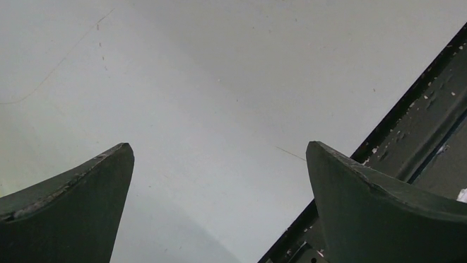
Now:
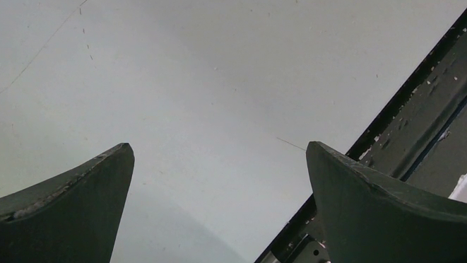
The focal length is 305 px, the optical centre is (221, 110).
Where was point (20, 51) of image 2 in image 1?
[43, 62]
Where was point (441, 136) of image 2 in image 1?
[440, 149]
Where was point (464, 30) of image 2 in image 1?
[460, 47]
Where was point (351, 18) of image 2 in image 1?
[348, 36]
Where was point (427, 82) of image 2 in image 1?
[424, 97]
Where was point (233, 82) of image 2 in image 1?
[235, 93]
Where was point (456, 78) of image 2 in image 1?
[453, 93]
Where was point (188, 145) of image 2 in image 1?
[192, 152]
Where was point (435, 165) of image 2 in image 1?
[434, 178]
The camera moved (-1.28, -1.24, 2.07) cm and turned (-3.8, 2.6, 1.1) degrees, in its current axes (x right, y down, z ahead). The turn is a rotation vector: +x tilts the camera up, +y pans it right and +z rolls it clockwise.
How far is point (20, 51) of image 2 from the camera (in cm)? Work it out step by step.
Same point in image 1: (43, 62)
Lens distortion: small
With the camera's turn undone = (43, 62) rotated by (3.8, -2.6, -1.1) degrees = (20, 43)
Parallax in y = 43 − 51 = -8 px, too small to triangulate
Estimated depth ≈ 28.7 cm
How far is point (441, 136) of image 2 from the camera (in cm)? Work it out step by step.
Same point in image 1: (440, 149)
Lens distortion: small
With the camera's turn undone = (440, 149) rotated by (3.8, -2.6, -1.1) degrees = (419, 124)
Parallax in x = 419 − 441 = -22 px
Pixels from centre = 419 − 221 = 198 px
Depth = (focal length × move right − pixels from centre × move ahead) / parallax = (305 × (-1.28) − 198 × 2.07) / (-22) = (-390.4 − 409.86) / (-22) = -800.26 / (-22) = 36.4 cm
